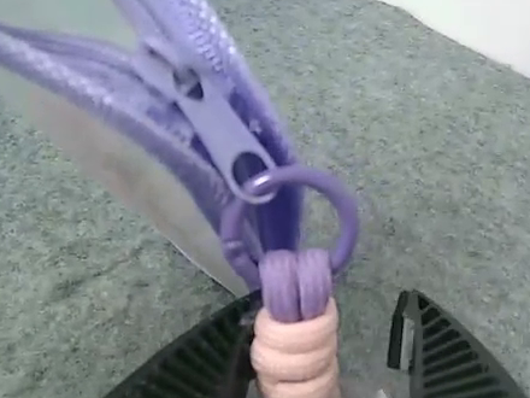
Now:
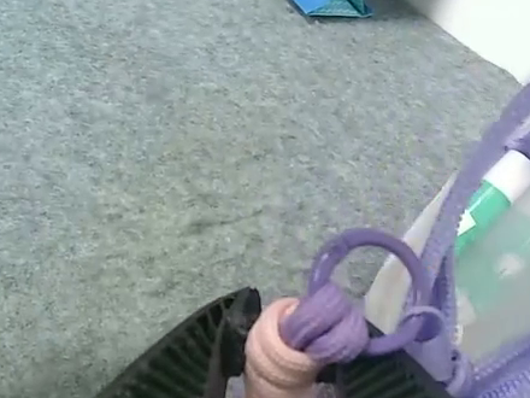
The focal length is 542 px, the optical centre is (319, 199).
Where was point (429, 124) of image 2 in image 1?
[324, 91]
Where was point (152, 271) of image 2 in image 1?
[13, 363]
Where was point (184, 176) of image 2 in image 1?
[42, 228]
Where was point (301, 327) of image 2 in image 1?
moved
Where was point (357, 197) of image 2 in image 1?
hidden
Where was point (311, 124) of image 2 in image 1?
hidden
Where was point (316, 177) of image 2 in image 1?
hidden
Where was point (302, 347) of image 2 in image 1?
moved
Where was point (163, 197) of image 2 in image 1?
[17, 262]
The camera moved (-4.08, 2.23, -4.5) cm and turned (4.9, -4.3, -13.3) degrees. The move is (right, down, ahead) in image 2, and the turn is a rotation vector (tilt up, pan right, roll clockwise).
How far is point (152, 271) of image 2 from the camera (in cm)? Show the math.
Same point in image 1: (13, 363)
Lens distortion: small
Corrected for the turn = (13, 363) rotated by (-4.9, 4.3, 13.3) degrees = (24, 337)
Disparity in x = 24 − 152 = -128 px
Pixels from centre = 24 − 319 = -295 px
Depth = (focal length × move right − pixels from centre × move ahead) / disparity = (542 × (-4.08) − (-295) × (-4.5)) / (-128) = (-2211.36 − 1327.5) / (-128) = -3538.86 / (-128) = 27.6 cm
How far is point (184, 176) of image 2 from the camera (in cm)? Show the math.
Same point in image 1: (42, 228)
Lens distortion: small
Corrected for the turn = (42, 228) rotated by (-4.9, 4.3, 13.3) degrees = (86, 214)
Disparity in x = 86 − 184 = -98 px
Pixels from centre = 86 − 319 = -233 px
Depth = (focal length × move right − pixels from centre × move ahead) / disparity = (542 × (-4.08) − (-233) × (-4.5)) / (-98) = (-2211.36 − 1048.5) / (-98) = -3259.86 / (-98) = 33.3 cm
